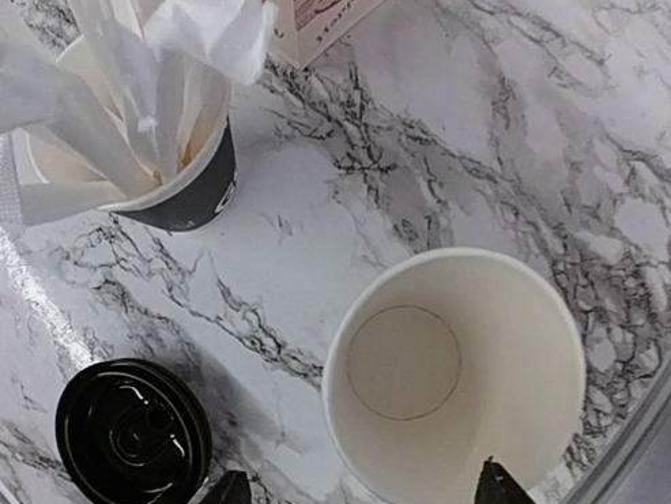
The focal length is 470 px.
Query: Camera-to-pixel [192, 17] range? Reply in plain English.
Result: It's about 0.064 m away.
Query: Work out how far pixel [388, 360] is from the camera's viewpoint. Reply in plain English.
Result: Its depth is about 0.245 m.
Query: distance from pixel [192, 17] to pixel [283, 376]? Reply in plain English.
Result: Estimated: 0.222 m.
Query: From where this photo was taken, how far away is pixel [467, 132]? Reply in plain English.
Result: It's roughly 0.287 m from the lens.
